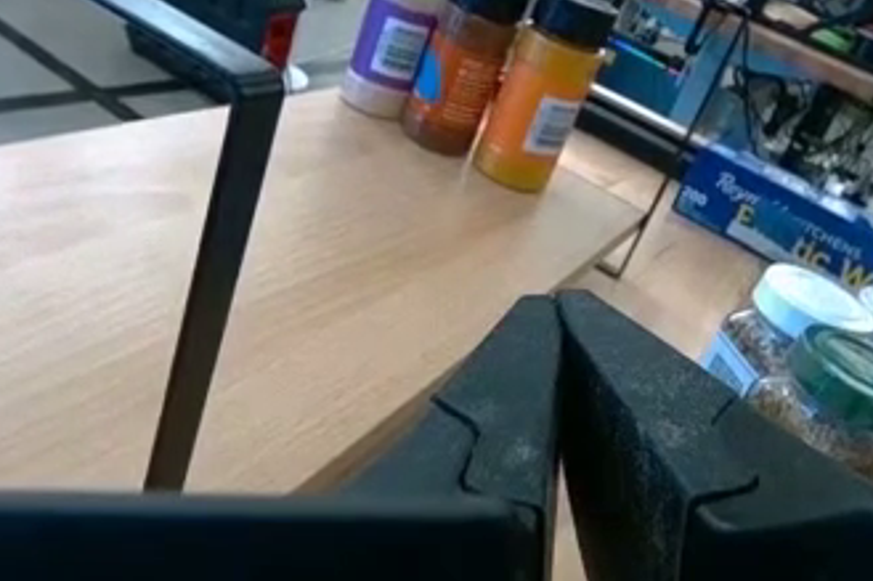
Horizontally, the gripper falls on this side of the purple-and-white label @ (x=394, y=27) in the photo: right
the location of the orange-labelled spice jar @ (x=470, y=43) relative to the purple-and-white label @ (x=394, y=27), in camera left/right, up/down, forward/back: 44 millimeters right, 12 millimeters down and 17 millimeters back
